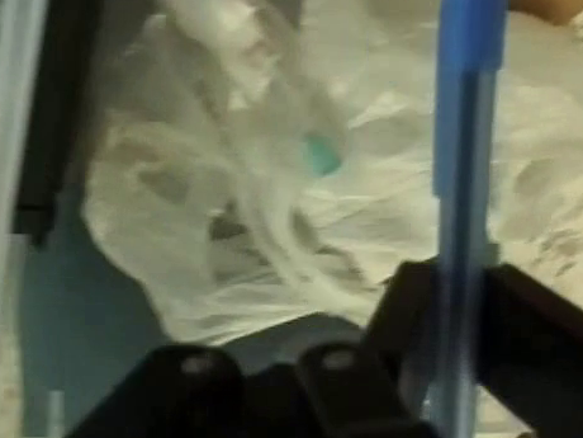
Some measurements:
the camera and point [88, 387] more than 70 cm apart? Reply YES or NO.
NO.

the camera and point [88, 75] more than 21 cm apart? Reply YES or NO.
YES.

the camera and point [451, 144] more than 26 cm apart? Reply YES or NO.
NO.

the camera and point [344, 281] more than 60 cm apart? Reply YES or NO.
NO.

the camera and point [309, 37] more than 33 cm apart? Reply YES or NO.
YES.

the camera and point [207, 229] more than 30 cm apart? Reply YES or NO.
YES.

